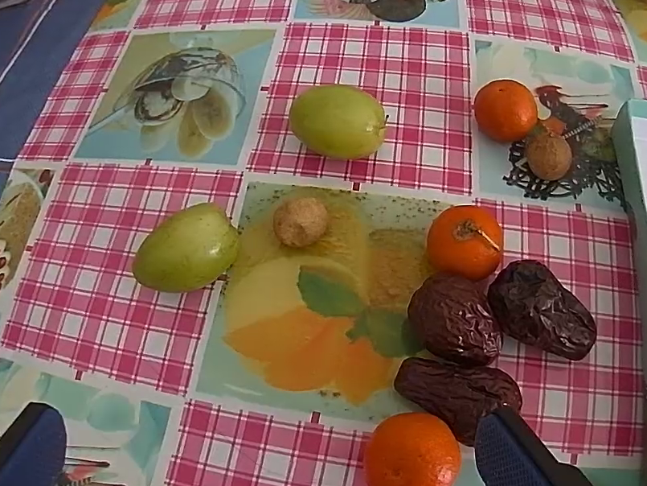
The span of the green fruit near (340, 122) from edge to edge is 0.050 metres.
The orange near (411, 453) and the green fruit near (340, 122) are 0.156 metres apart.
